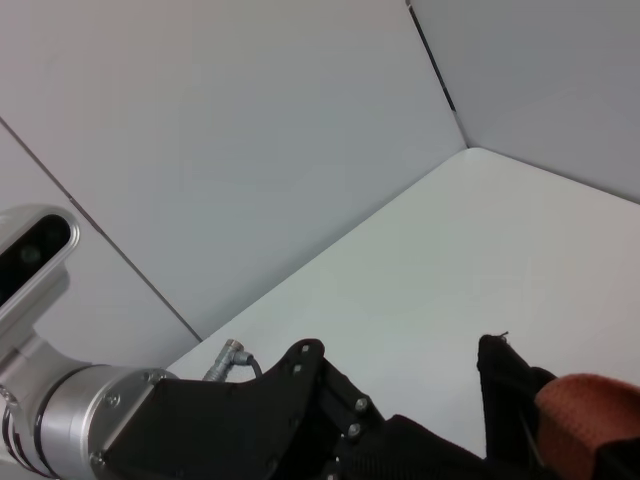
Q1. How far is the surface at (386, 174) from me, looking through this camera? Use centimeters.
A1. approximately 76.3 cm

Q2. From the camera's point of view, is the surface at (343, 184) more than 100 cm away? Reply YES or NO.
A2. NO

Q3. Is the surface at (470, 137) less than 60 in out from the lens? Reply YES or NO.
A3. YES

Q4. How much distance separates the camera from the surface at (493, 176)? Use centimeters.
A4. approximately 70.3 cm

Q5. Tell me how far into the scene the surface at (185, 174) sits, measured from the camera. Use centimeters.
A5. approximately 66.6 cm

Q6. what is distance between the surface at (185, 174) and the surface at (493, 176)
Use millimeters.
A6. approximately 350 mm

